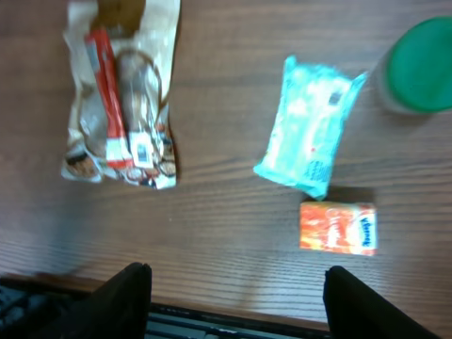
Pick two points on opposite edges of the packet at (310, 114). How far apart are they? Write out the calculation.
Actual size ≈ 12.8 cm
Edge pixels: (286, 184), (327, 66)
Size in the image = sqrt((327 - 286)^2 + (184 - 66)^2) = 125 px
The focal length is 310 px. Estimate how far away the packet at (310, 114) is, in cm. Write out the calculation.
Depth = focal length * actual size / size in the image = 310 * 12.8 / 125 = 31.7 cm
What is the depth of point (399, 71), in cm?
22.3
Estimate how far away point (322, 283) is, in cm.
35.0
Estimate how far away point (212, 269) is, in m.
0.389
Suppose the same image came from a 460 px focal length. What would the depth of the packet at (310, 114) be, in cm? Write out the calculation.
Depth = focal length * actual size / size in the image = 460 * 12.8 / 125 = 47.1 cm
